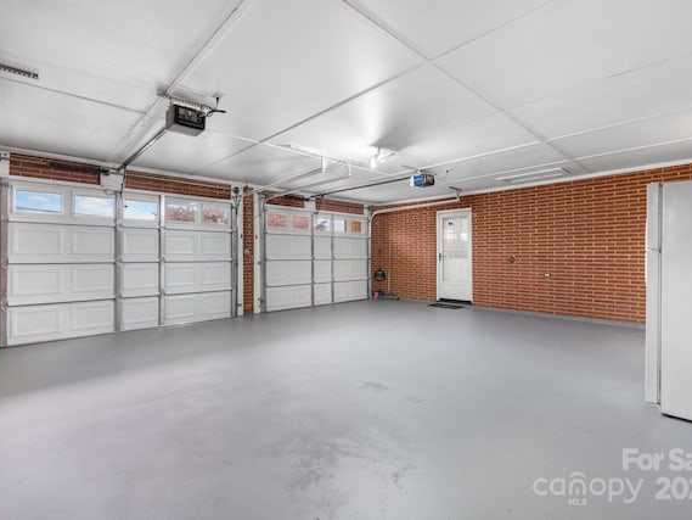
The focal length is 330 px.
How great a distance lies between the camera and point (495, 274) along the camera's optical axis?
23.5ft

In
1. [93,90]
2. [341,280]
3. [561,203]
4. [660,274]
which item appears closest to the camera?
[660,274]

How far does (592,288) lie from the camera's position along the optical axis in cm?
578

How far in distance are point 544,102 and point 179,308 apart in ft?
20.4

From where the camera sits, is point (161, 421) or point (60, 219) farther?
point (60, 219)

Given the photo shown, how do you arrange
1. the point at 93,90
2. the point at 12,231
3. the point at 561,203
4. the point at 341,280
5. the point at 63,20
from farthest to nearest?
the point at 341,280, the point at 561,203, the point at 12,231, the point at 93,90, the point at 63,20

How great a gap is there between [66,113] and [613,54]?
4942 mm

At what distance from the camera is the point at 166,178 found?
6.00 meters

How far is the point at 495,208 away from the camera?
23.4 ft

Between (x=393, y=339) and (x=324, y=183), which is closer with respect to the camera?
(x=393, y=339)

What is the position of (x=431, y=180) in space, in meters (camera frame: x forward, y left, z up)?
(5.36, -1.39, 1.28)

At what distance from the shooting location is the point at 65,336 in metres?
5.07

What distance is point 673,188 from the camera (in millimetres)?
2453

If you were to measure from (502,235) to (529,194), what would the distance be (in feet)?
3.19

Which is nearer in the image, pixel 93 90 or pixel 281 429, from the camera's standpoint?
pixel 281 429

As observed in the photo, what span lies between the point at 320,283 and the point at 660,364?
257 inches

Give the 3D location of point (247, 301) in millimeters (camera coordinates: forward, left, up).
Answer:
(7002, 2025, -857)

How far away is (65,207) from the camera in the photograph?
5.10 metres

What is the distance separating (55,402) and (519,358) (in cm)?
455

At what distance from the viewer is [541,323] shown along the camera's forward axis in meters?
5.76

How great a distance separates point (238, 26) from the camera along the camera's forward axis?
2.13 m

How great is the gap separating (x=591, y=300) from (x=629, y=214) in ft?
5.13

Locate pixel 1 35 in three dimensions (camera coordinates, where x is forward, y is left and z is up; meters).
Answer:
(2.29, 2.26, 1.47)
